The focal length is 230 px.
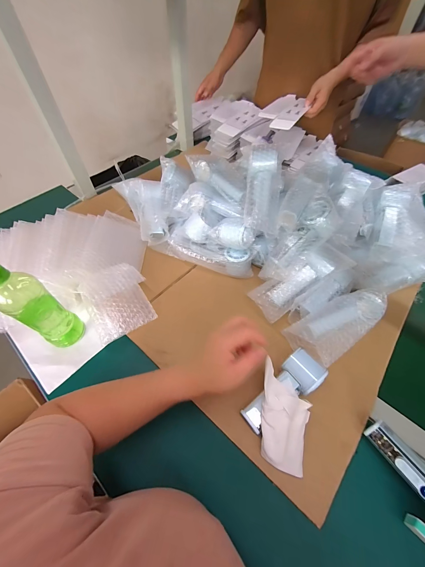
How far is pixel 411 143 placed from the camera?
1.43m

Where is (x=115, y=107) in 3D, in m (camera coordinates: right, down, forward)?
(-0.585, -1.062, 1.396)

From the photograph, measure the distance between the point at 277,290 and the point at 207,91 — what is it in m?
1.00

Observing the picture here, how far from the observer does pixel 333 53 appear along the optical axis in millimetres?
749

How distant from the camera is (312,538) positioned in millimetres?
300

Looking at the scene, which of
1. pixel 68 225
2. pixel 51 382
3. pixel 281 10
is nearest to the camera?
pixel 51 382

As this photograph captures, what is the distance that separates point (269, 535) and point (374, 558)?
0.14 m

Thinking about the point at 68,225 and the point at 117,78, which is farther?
the point at 117,78

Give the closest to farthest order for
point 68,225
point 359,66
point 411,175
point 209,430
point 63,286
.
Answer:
point 209,430 < point 63,286 < point 68,225 < point 359,66 < point 411,175

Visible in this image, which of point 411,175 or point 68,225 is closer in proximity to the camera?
point 68,225

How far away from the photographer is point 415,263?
0.50m

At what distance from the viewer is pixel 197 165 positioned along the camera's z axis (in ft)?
1.79

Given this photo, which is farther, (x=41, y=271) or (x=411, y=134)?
(x=411, y=134)

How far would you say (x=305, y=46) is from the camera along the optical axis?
780 millimetres

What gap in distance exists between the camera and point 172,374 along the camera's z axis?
1.125ft

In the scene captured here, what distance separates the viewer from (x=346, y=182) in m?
0.51

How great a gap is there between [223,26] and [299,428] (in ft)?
7.20

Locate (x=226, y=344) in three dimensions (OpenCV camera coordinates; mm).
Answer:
(20, 86, 324)

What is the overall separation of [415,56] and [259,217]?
596 mm

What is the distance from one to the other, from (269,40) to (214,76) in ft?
0.75

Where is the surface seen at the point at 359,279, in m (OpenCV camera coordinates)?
(0.312, -0.009, 0.488)

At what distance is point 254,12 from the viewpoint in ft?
2.70

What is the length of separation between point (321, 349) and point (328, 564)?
0.26m
